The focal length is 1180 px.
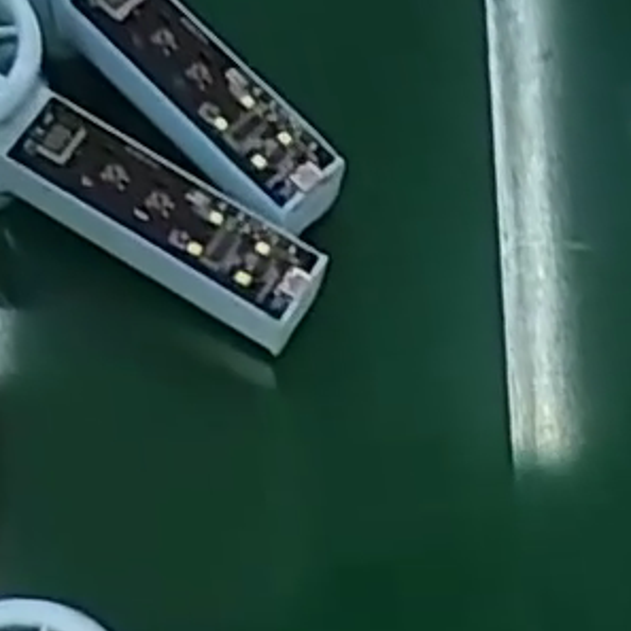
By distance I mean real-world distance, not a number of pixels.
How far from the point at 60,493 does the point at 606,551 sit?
1.018ft

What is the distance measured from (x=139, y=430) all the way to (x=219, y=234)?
34.1 centimetres

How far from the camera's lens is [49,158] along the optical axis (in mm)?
343

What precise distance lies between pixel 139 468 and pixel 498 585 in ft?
0.717

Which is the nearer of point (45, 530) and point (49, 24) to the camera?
point (49, 24)

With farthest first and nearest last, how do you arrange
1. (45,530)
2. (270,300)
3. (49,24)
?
1. (45,530)
2. (49,24)
3. (270,300)

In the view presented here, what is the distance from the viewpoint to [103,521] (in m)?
0.664

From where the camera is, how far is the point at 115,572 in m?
0.663

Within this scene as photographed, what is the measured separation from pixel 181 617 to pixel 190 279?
0.382m

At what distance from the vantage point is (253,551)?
0.682 m

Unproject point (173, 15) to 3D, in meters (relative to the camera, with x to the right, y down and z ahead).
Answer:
(-0.043, -0.090, 0.366)

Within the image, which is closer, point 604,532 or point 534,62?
point 534,62

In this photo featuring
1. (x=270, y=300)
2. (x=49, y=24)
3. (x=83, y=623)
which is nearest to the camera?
(x=83, y=623)

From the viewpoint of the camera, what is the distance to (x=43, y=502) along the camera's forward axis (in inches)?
25.84

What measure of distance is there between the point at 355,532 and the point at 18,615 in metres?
0.427

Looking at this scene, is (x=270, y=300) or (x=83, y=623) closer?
(x=83, y=623)

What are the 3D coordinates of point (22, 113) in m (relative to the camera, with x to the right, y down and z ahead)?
(-0.084, -0.057, 0.344)

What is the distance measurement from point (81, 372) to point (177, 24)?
32.2cm

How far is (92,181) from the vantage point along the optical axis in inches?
13.52

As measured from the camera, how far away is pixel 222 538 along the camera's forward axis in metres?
0.679

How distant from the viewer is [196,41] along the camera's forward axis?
365mm

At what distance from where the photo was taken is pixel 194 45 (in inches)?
14.36

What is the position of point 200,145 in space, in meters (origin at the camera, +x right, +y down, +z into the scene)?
(-0.034, -0.050, 0.359)
